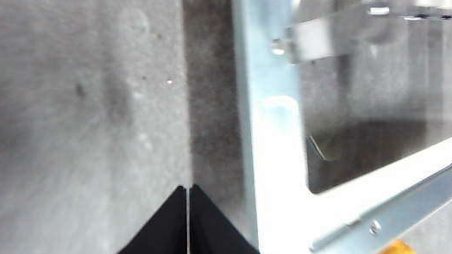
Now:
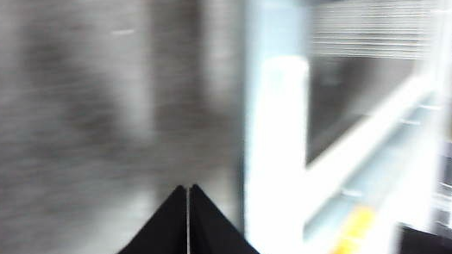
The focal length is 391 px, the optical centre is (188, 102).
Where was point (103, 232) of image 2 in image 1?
hidden
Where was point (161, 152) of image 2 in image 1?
[199, 172]
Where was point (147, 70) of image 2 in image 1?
[187, 109]
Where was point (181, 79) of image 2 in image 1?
[214, 118]
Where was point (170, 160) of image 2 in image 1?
[206, 180]
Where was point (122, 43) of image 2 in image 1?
[169, 90]
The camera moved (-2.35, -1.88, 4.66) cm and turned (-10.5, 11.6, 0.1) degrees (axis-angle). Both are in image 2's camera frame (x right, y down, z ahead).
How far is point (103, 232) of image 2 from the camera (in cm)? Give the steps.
Same point in image 1: hidden, so can't triangulate
Depth by eye: about 12.4 cm
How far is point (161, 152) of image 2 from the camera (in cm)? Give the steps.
Same point in image 1: (199, 172)
Lens distortion: small
With the camera's turn undone = (199, 172) rotated by (10.5, -11.6, -0.1) degrees = (119, 100)
Disparity in y = 100 - 152 = -52 px
Pixels from centre = 100 - 102 = -2 px
Depth = (focal length * move down - pixels from centre * move ahead) / disparity = (391 * (-1.88) - (-2) * 4.66) / (-52) = (-735.08 - (-9.32)) / (-52) = -725.76 / (-52) = 14.0 cm
